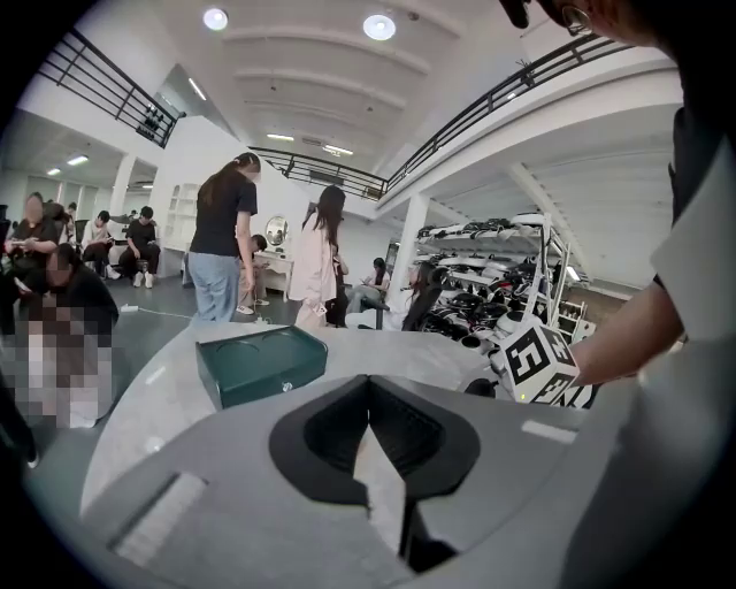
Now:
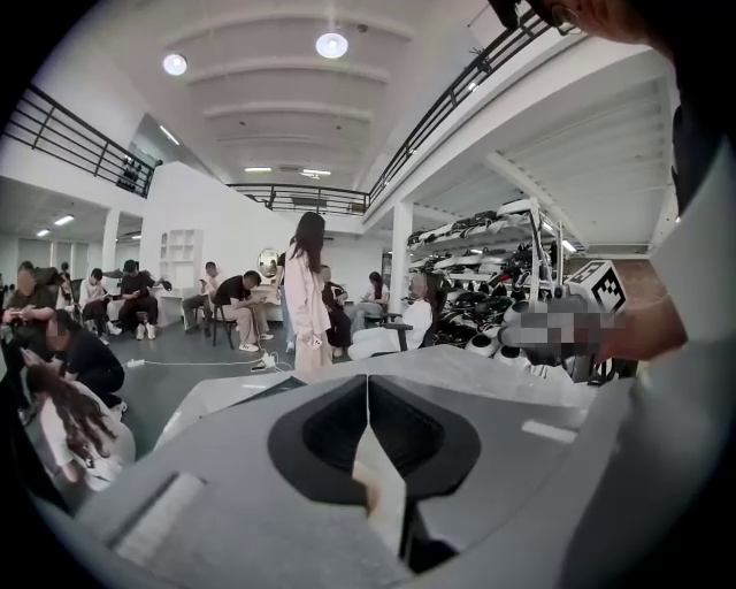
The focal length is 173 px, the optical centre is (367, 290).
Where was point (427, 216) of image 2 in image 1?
[441, 214]
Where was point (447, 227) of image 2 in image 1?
[459, 226]
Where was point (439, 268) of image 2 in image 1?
[444, 265]
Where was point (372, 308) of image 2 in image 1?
[370, 293]
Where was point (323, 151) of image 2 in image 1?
[349, 130]
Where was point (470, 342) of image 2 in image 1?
[460, 341]
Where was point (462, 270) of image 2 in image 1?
[466, 271]
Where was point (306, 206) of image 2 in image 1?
[322, 181]
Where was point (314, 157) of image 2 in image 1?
[339, 134]
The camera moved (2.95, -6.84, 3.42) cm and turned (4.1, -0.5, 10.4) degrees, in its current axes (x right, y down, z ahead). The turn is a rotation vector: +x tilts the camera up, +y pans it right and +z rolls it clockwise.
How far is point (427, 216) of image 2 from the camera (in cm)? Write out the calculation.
Match in image 1: (441, 214)
Lens distortion: small
With the camera's turn undone = (441, 214) rotated by (-4.1, 0.5, -10.4) degrees = (427, 216)
Parallax in x = 427 - 427 = 0 px, too small to triangulate
Depth by eye ~ 344.4 cm
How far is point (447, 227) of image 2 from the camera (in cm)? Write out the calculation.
Match in image 1: (459, 226)
Lens distortion: too large to triangulate
Depth by eye ~ 188.5 cm
